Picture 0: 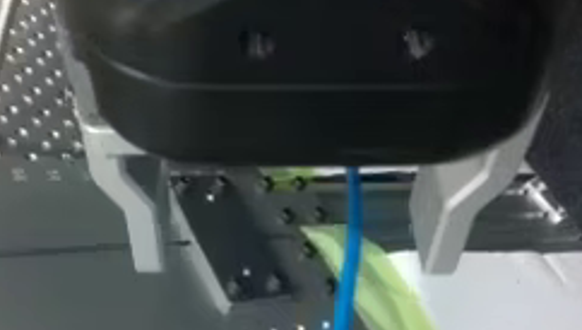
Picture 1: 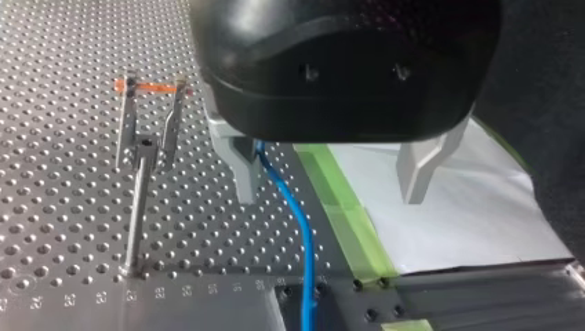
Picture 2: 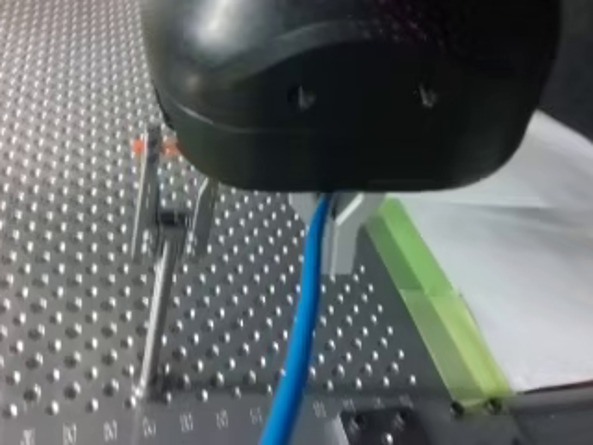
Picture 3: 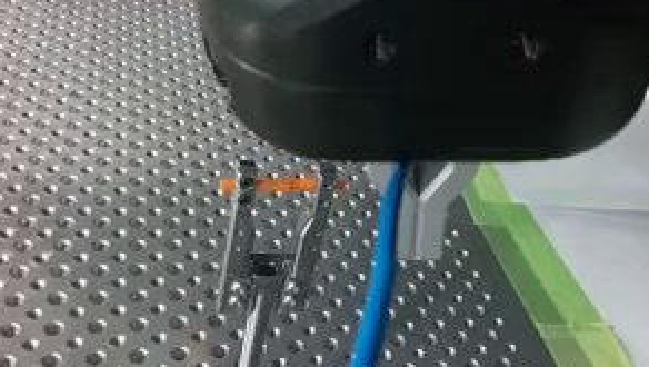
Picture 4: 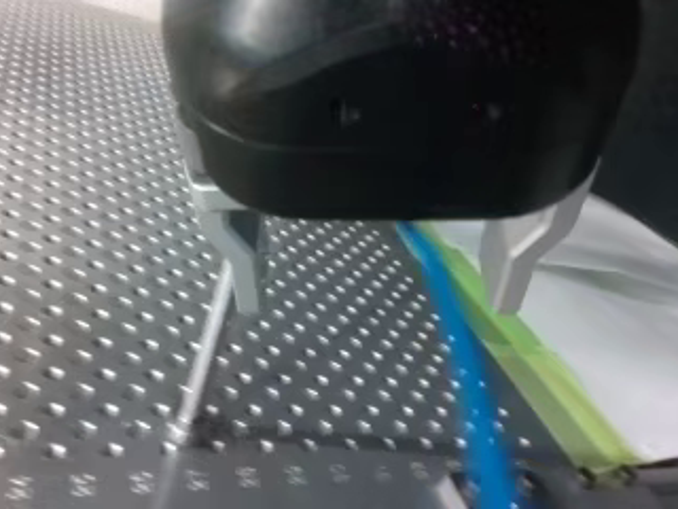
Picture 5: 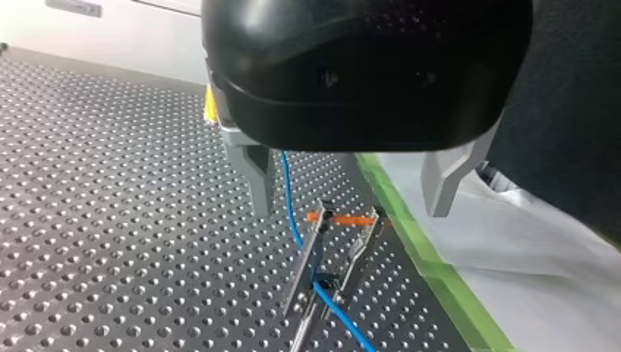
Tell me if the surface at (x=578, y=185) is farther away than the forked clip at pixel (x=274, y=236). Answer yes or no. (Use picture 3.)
yes
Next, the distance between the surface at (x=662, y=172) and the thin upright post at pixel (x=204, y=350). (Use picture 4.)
27.3 inches
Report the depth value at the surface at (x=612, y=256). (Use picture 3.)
19.0 inches
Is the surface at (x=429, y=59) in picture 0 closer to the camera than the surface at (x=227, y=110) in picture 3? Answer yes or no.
yes
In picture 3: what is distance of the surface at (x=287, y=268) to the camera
9.3 inches
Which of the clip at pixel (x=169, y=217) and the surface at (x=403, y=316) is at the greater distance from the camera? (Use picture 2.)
the surface at (x=403, y=316)
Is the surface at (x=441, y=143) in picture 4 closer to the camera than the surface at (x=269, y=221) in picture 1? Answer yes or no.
yes
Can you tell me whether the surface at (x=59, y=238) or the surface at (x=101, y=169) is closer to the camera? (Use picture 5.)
the surface at (x=59, y=238)
